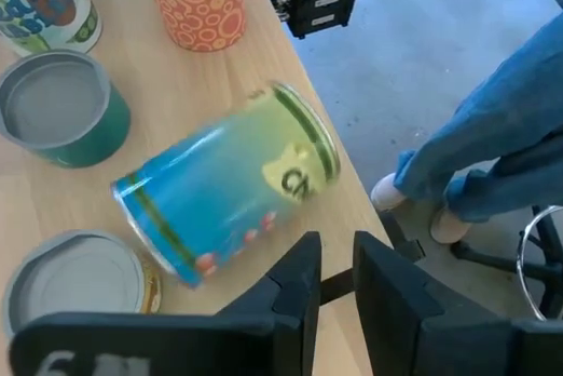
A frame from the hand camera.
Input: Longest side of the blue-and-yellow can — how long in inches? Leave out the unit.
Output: 4.0
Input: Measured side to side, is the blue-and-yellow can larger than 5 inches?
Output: No.
